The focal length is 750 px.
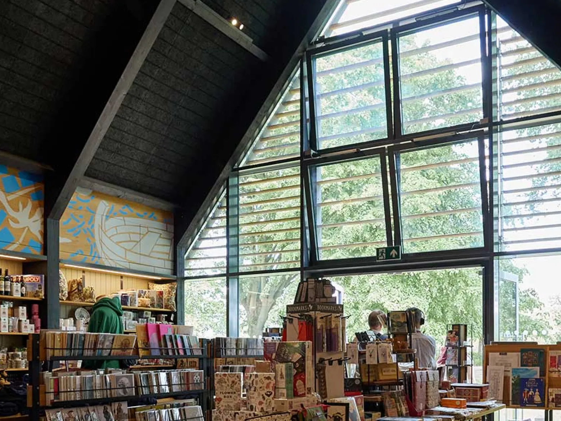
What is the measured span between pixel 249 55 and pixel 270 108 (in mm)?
890

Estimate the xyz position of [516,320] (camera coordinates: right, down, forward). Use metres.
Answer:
(2.91, 1.36, 9.21)

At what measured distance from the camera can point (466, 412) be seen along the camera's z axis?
574 cm

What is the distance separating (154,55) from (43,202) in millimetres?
2362

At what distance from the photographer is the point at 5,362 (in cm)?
874

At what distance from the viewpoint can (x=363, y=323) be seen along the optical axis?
34.5ft

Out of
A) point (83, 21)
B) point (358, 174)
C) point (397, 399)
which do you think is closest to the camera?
point (397, 399)

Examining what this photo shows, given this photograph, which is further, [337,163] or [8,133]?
[337,163]

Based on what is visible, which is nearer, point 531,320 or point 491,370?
point 491,370

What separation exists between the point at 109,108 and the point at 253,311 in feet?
12.7

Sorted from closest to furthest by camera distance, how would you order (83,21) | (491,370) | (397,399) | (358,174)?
1. (397,399)
2. (491,370)
3. (83,21)
4. (358,174)

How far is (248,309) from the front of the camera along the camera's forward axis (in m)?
11.4

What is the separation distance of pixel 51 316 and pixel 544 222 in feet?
20.1

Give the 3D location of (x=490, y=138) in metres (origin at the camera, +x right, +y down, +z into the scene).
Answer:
(2.68, -0.91, 9.52)

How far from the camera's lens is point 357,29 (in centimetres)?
1077

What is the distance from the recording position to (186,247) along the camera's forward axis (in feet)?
39.4

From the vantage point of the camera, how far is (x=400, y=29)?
1032 cm

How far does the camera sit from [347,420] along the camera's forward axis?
15.5 ft

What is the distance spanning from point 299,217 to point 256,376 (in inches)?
253

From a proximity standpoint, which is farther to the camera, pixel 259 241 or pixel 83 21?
pixel 259 241

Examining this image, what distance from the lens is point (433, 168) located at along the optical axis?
391 inches

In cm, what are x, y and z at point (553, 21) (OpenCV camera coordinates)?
(323, -223, 883)

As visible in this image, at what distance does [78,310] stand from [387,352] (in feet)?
18.3
